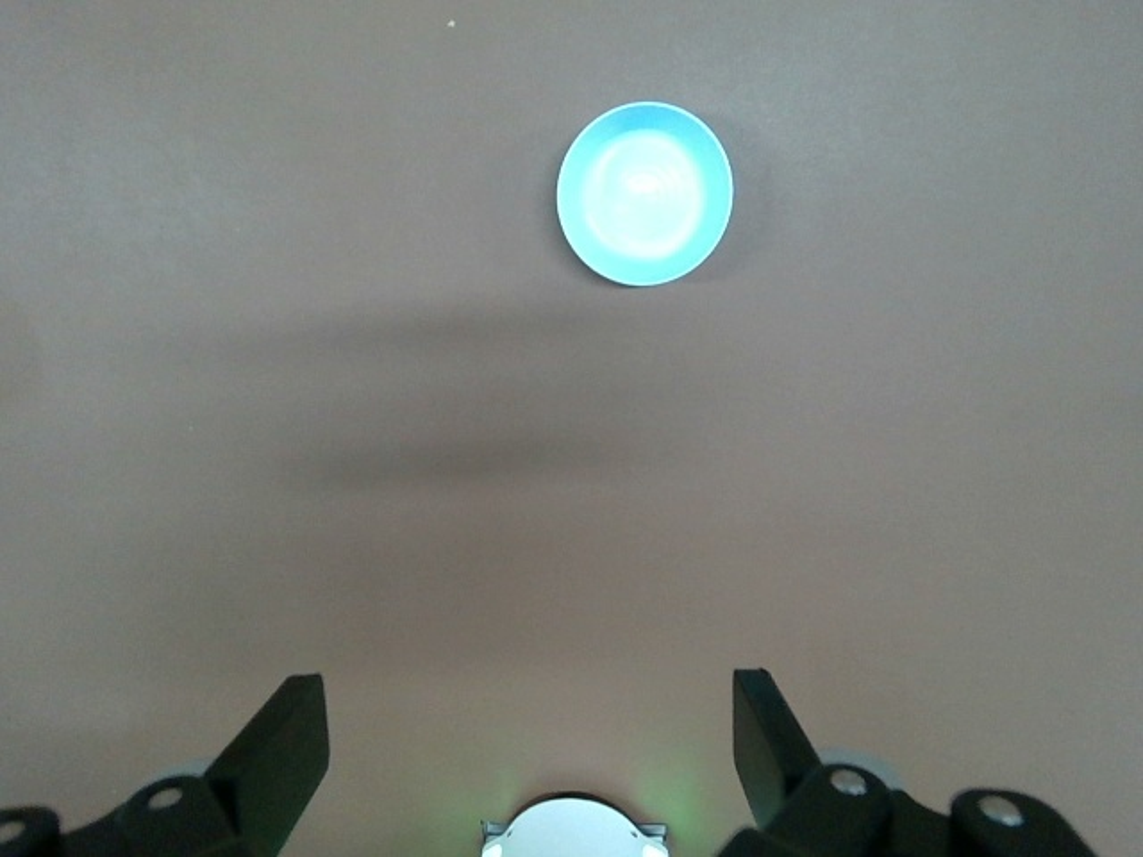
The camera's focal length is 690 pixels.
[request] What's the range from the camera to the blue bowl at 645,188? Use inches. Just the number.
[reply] 19.9
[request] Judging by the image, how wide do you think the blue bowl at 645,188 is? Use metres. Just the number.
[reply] 0.123
